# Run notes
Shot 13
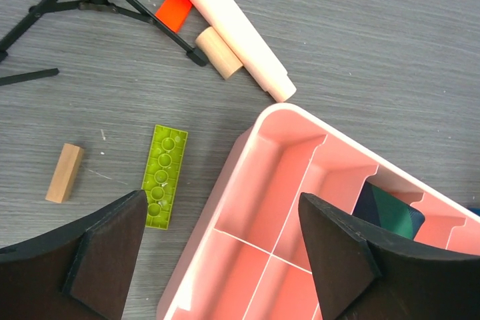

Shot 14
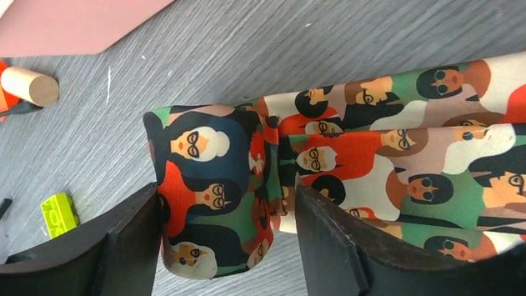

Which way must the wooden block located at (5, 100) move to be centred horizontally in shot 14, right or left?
right
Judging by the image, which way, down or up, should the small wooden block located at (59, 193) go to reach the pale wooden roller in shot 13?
up
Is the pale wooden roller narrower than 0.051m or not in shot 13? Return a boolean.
True
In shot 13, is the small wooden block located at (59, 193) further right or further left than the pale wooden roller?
left
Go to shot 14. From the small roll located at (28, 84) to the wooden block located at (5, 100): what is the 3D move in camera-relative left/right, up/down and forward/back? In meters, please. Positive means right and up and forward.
[-0.046, -0.006, +0.045]
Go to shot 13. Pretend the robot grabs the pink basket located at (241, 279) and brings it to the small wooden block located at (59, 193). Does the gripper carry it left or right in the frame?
left
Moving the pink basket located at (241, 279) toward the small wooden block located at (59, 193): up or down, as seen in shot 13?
up
